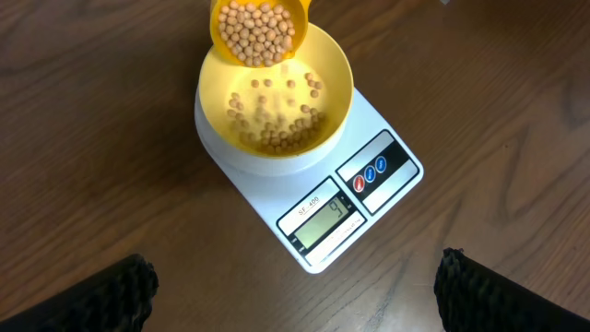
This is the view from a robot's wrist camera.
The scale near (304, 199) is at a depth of 27.5 centimeters.
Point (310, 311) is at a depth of 27.4 centimeters.
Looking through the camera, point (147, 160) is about 29.6 centimeters away.
